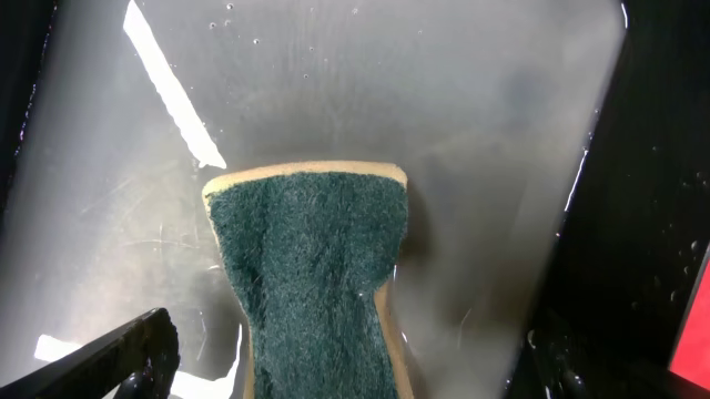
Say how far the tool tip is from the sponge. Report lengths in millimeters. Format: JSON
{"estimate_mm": 32}
